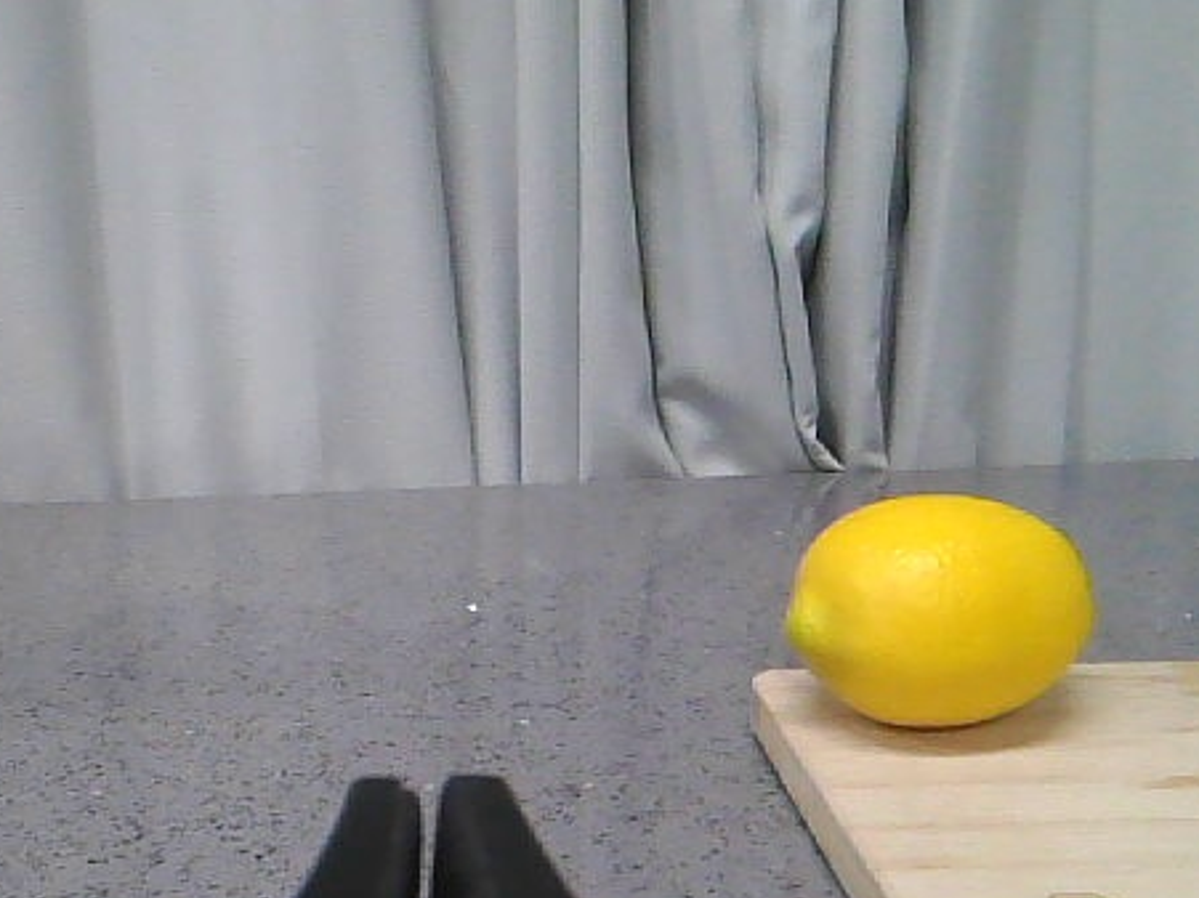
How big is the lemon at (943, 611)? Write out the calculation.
Physical span ≈ 8.1 cm
Edges: (788, 611), (1093, 611)
Span in pixels = 1093 - 788 = 305 px
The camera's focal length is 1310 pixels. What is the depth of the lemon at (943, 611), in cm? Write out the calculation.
Distance from the camera = focal length * physical span / span in pixels = 1310 * 8.1 / 305 = 34.8 cm
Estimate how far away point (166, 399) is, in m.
0.732
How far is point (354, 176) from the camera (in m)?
0.686
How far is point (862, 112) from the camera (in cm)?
67.7
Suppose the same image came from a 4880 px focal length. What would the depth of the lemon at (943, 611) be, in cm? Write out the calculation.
Distance from the camera = focal length * physical span / span in pixels = 4880 * 8.1 / 305 = 129.6 cm
